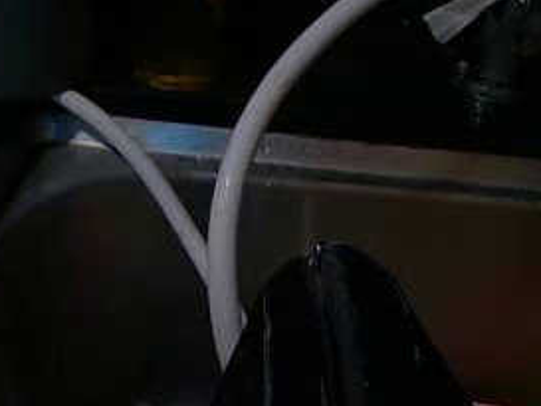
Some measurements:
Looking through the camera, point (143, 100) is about 45.5 cm away.
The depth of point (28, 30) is 40.6 cm.
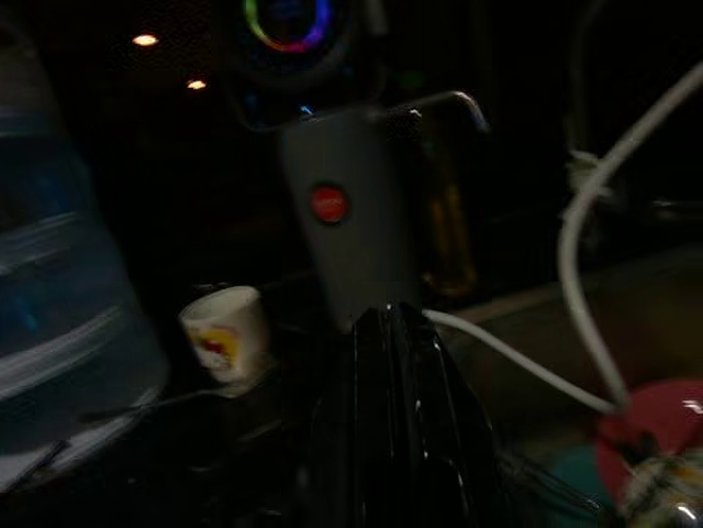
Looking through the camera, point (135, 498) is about 36.7 cm away.
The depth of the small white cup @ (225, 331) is 46.3 cm.
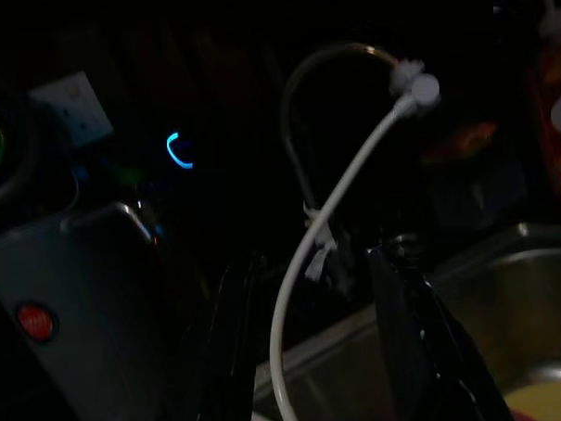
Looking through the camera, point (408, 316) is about 7.6 cm away.
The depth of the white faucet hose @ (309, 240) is 38.2 cm.
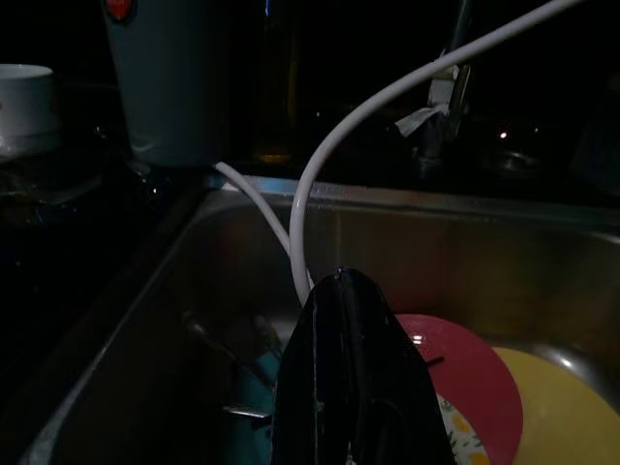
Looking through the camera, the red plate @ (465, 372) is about 42.8 cm away.
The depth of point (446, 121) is 40.7 cm.
